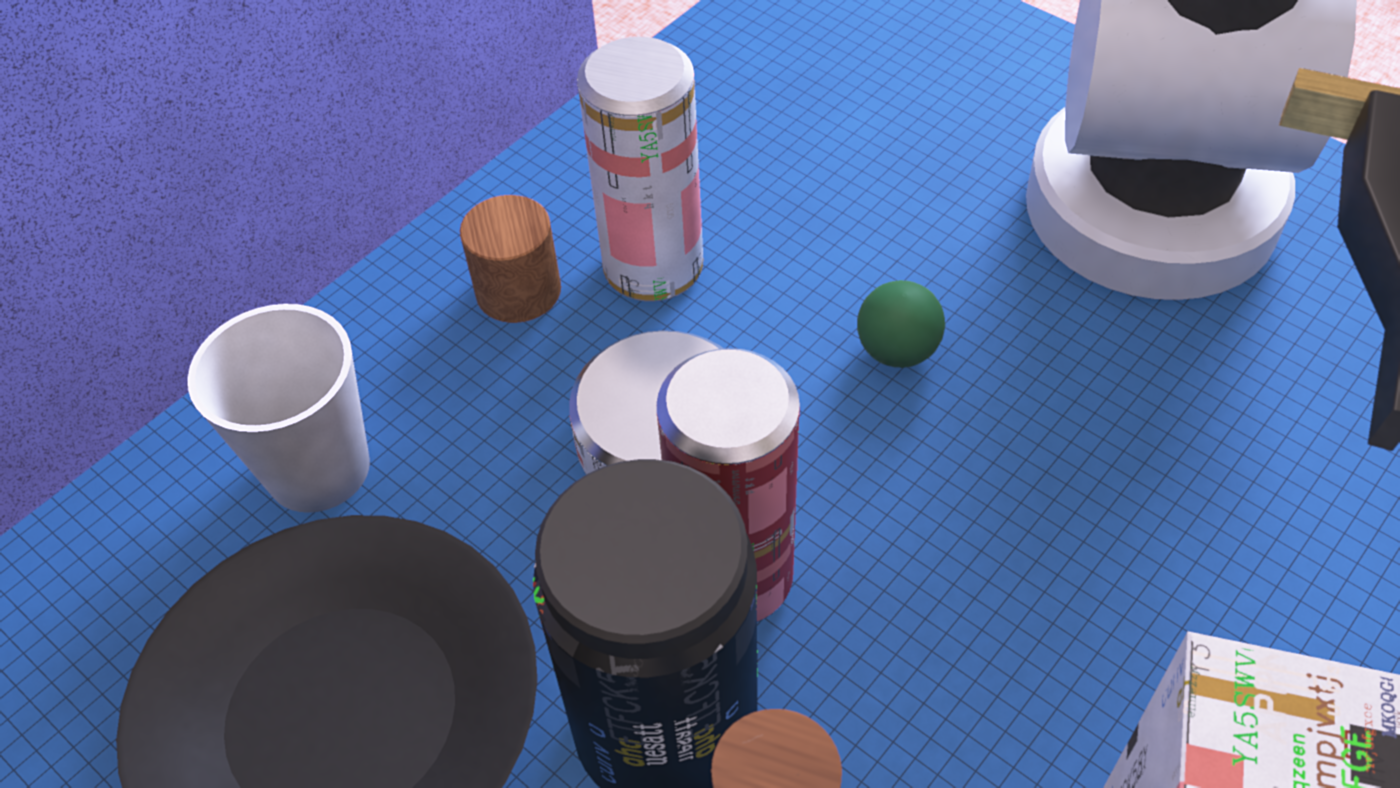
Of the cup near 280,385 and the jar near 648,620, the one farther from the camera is the cup.
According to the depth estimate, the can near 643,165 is 62.5 centimetres from the camera.
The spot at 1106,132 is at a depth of 63.3 centimetres.
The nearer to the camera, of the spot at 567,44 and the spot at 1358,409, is the spot at 1358,409.
